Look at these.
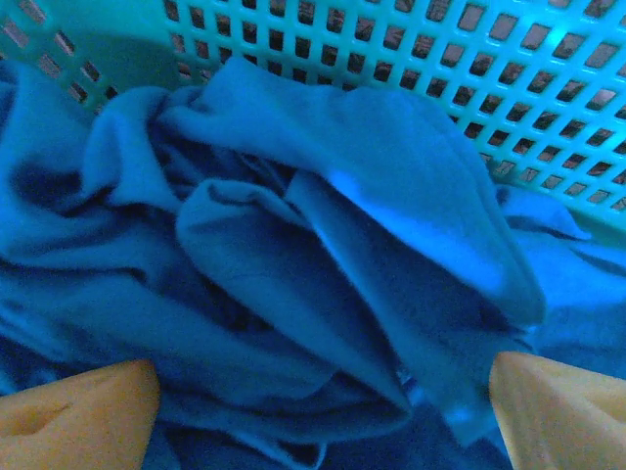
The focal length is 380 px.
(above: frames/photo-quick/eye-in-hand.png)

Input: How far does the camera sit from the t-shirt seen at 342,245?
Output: 0.083 metres
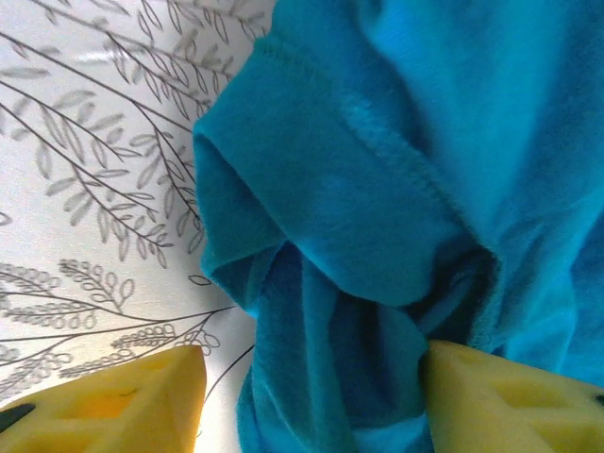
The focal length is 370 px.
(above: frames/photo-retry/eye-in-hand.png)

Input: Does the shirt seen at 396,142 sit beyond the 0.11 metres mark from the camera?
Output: no
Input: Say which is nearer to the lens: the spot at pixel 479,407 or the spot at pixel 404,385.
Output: the spot at pixel 479,407
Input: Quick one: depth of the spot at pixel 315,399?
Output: 0.080 metres
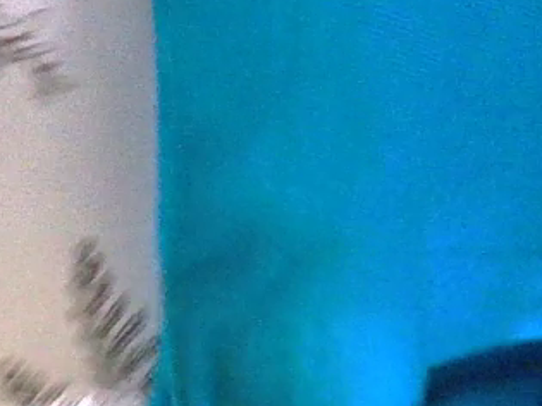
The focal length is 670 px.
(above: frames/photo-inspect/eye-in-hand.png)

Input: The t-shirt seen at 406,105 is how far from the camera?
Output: 0.090 metres
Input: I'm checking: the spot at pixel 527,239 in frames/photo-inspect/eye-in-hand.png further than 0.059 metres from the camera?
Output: yes
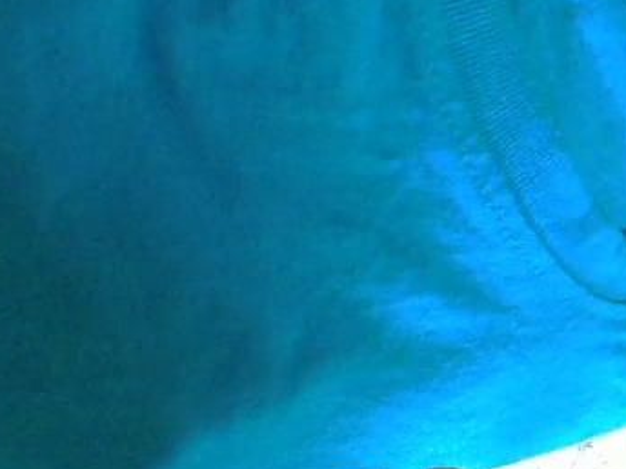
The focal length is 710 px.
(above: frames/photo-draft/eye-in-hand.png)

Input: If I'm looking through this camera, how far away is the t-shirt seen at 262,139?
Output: 0.118 metres
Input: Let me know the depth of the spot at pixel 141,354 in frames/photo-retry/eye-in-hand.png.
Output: 0.094 metres
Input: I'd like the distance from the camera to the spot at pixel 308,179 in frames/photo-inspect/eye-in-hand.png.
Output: 0.087 metres
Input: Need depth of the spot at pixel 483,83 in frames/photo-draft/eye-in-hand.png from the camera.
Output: 0.126 metres
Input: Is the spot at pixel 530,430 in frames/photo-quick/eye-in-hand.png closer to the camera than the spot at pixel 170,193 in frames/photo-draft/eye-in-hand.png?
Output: yes
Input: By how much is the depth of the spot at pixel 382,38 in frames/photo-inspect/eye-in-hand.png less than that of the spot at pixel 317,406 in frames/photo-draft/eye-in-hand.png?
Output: 0.046 metres
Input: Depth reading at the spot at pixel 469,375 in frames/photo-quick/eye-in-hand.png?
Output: 0.088 metres
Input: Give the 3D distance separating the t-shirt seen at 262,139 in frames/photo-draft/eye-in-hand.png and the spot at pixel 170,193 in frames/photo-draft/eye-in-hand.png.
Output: 0.017 metres
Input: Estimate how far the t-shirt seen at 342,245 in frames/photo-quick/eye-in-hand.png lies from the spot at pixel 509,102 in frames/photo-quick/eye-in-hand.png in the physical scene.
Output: 0.098 metres
